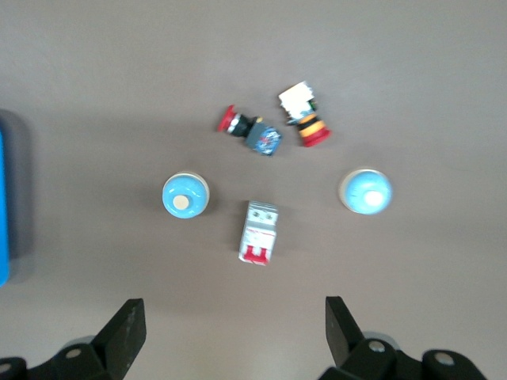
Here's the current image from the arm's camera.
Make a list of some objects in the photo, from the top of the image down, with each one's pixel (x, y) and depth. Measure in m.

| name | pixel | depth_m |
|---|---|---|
| blue plastic object | [364, 191] | 0.397 |
| blue plastic object | [185, 195] | 0.396 |
| blue plastic object | [4, 247] | 0.424 |

